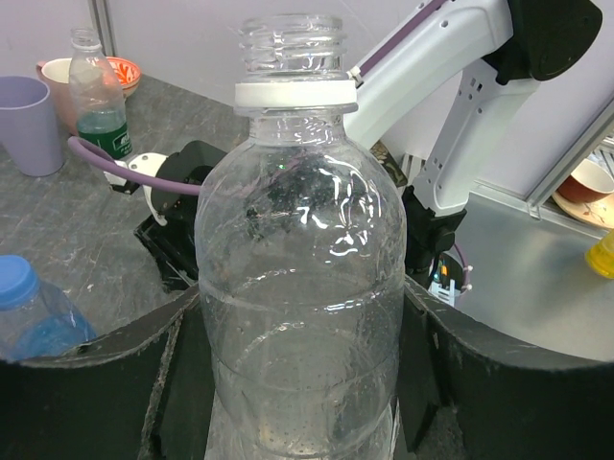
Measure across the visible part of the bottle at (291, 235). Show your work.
Real size: about 5.5 cm
Opposite edges: (194, 233), (404, 239)
Size in the image = sqrt((404 - 194)^2 + (239 - 233)^2) = 210 px
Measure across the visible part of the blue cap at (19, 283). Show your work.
Real size: about 3.2 cm
Opposite edges: (19, 257), (19, 305)
Size in the image = 305 - 257 = 48 px
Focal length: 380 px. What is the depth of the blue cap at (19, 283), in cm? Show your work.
Depth = focal length * real size / size in the image = 380 * 3.2 / 48 = 25.3 cm
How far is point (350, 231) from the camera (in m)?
0.085
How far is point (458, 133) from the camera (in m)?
0.413
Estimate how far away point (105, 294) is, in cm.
47.7
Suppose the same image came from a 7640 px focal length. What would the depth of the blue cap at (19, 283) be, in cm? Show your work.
Depth = focal length * real size / size in the image = 7640 * 3.2 / 48 = 509.3 cm
